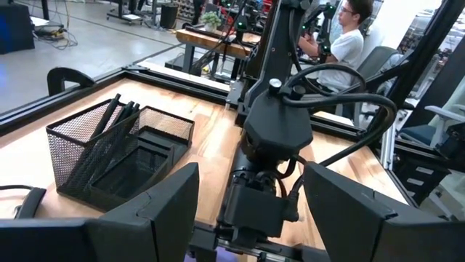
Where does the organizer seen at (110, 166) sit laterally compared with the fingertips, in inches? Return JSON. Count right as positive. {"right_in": -7.2}
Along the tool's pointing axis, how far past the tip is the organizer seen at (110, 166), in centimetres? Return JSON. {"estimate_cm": 19.4}
